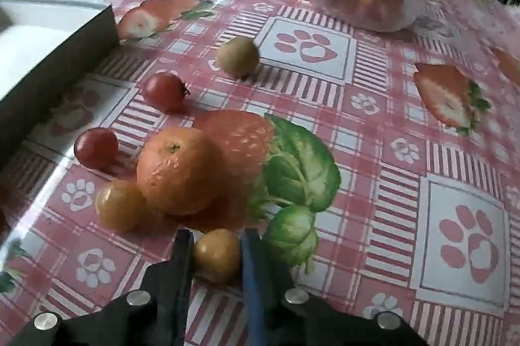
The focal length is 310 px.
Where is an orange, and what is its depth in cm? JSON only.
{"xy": [179, 167], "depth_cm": 11.9}
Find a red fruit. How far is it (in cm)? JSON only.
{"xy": [96, 144], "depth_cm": 14.7}
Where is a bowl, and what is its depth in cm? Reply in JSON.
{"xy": [351, 3], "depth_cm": 21.1}
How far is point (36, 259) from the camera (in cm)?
12.9
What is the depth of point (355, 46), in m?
0.22
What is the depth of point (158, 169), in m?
0.12
